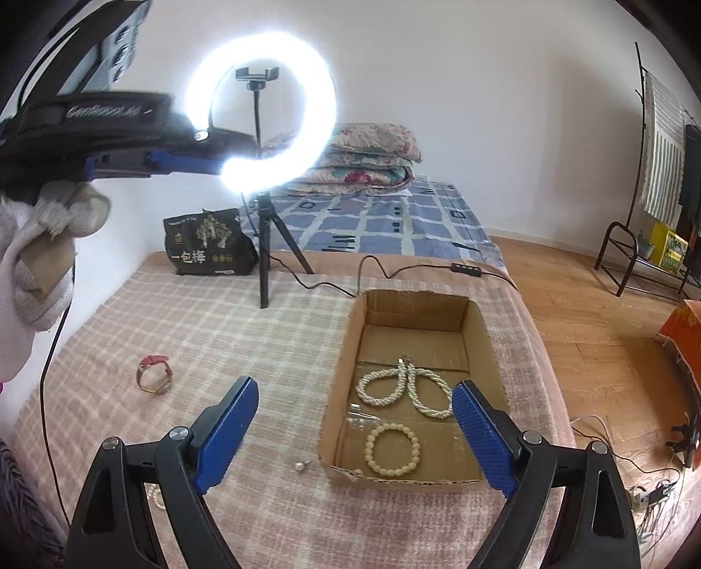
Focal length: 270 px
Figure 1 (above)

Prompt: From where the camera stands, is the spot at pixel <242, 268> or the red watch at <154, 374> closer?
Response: The red watch at <154, 374>.

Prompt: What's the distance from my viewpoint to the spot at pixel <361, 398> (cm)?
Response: 30.8 cm.

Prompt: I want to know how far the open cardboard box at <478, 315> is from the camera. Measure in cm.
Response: 34.4 cm.

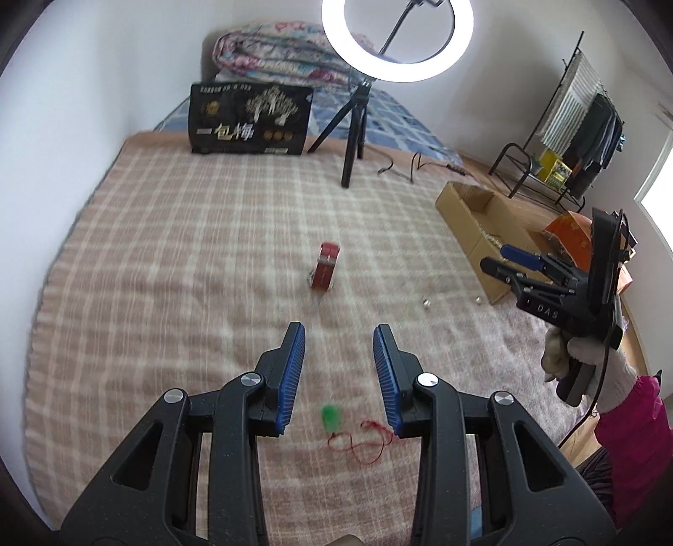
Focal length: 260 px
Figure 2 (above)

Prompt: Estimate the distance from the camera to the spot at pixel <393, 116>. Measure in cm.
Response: 100.4 cm.

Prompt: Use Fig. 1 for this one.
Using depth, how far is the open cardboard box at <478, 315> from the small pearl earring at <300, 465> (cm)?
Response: 29.3 cm.

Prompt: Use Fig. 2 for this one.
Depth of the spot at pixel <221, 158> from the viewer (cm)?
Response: 43.6 cm.

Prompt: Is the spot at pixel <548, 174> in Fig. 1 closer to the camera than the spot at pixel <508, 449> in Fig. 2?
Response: No.

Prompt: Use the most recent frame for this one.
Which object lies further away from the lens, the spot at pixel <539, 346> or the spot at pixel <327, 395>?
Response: The spot at pixel <539, 346>.

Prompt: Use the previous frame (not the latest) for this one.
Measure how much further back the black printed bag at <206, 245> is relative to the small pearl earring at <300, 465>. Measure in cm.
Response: 29.2 cm.

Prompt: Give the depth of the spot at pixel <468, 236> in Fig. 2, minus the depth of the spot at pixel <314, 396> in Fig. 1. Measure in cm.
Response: 10.2 cm.

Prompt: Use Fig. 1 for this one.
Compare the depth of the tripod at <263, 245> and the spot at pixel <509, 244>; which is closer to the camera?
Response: The tripod at <263, 245>.

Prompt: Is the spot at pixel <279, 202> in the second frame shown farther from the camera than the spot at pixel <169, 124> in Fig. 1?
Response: Yes.

